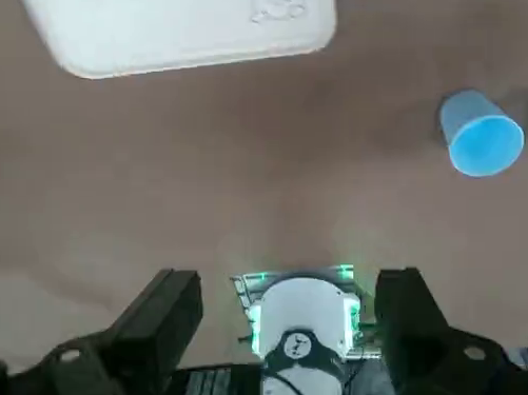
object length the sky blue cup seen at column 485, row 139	10.2 cm.
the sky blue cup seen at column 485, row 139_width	7.2 cm.
